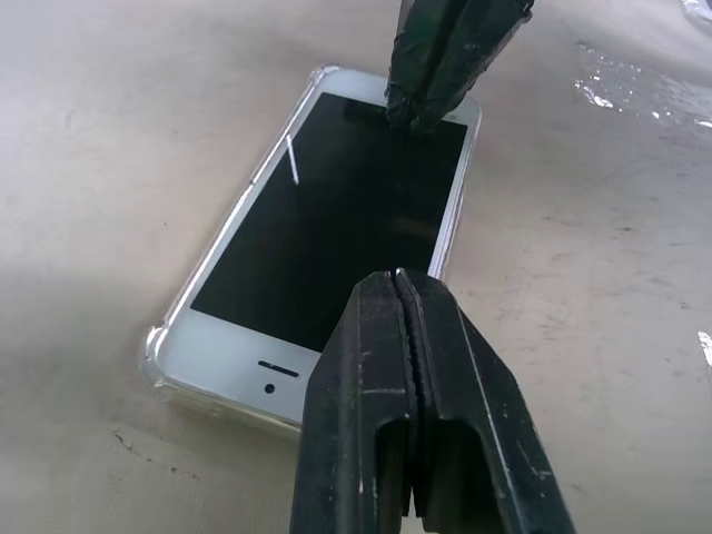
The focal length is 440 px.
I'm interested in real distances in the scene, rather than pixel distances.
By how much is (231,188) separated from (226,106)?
0.127 feet

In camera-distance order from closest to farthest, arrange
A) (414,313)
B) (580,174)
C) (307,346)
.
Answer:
1. (414,313)
2. (307,346)
3. (580,174)

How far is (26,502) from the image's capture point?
80mm

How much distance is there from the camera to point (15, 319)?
0.325 ft

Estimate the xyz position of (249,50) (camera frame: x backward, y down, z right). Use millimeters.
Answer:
(-170, -85, -42)

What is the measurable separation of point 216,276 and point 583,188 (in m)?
0.12

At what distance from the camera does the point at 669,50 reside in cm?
20.3

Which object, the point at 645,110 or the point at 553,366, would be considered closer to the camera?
the point at 553,366

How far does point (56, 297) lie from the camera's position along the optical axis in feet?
0.34

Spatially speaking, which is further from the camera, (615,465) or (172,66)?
(172,66)

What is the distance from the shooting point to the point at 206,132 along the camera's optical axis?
14.2 cm

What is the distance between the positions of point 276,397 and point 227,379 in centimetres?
1.1

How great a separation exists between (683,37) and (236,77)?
0.21 m

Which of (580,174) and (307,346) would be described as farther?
(580,174)

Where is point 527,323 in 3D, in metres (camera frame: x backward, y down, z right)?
(-0.116, 0.014, 0.045)

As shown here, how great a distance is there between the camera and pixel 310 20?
0.609ft

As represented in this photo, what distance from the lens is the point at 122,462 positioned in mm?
86

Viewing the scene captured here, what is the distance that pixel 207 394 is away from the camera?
9.0 centimetres

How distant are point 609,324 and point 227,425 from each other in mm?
101

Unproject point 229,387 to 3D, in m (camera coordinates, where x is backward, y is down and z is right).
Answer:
(-0.090, 0.025, -0.026)

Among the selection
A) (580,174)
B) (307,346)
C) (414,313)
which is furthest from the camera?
(580,174)

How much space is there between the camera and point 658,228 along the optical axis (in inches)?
5.54
